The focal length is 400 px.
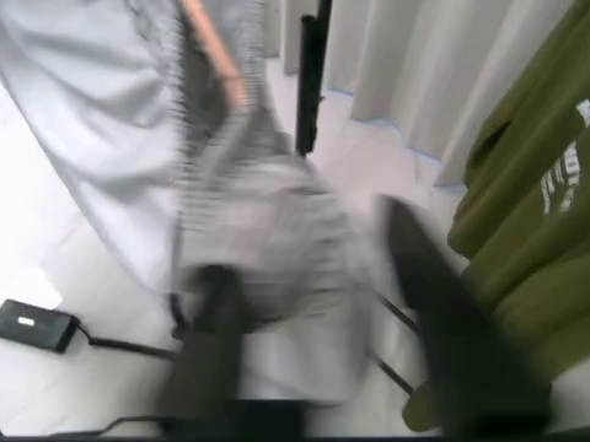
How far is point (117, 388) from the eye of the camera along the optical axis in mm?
968

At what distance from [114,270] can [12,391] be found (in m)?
0.373

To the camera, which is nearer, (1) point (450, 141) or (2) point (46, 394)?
(2) point (46, 394)

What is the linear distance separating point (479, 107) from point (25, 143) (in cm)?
147.8

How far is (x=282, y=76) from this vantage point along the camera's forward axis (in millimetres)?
1601

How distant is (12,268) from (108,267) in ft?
0.879

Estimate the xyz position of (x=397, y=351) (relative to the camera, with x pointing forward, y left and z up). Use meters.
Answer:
(1.040, -0.268, -0.343)

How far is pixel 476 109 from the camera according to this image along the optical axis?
43.18 inches

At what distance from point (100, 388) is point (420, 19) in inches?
51.70

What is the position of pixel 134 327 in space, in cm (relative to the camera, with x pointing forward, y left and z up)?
(105.1, 43.1, -28.5)

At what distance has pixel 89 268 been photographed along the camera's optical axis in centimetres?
113.0

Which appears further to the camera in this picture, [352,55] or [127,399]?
[352,55]

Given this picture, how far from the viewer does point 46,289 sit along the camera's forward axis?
1.086 metres

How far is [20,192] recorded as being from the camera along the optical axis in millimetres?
1248

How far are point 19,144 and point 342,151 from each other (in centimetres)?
113.2

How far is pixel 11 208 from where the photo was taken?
3.979ft

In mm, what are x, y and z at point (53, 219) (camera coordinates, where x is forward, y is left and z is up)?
(1206, 750, 6)

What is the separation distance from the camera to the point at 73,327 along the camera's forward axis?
103.0 cm

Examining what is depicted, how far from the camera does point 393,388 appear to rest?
98.2 cm

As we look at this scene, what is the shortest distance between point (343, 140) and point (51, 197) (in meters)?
0.999
